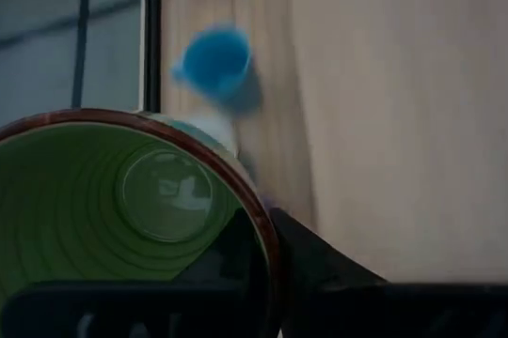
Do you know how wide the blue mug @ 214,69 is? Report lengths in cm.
about 9.9cm
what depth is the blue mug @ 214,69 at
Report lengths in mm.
about 406mm
